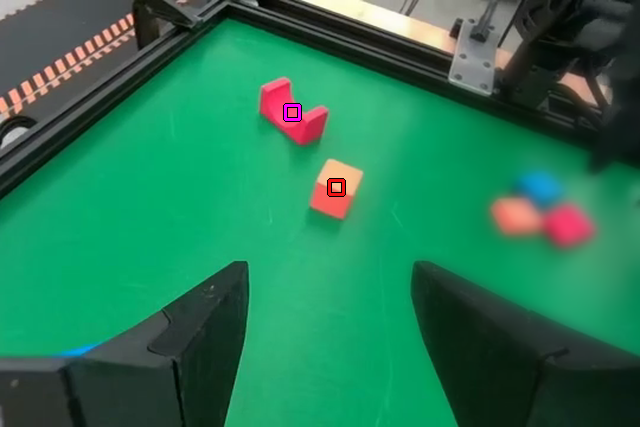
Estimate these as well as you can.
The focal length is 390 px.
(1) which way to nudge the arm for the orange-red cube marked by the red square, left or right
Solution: The orange-red cube marked by the red square lies to the gripper's right.
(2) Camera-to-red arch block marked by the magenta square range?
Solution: The red arch block marked by the magenta square appears at a camera distance of 37.0 cm.
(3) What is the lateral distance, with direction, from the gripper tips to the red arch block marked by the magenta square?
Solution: The left/right gap between the gripper fingers and the red arch block marked by the magenta square measures 1.1 cm to the left.
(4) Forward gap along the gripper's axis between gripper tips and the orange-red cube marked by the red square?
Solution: To be level with the orange-red cube marked by the red square, the gripper must still advance 18.7 cm.
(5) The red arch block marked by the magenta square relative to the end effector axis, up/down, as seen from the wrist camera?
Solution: Looking through the wrist camera, the vertical separation between the gripper's forward line and the red arch block marked by the magenta square is 2.4 cm up.
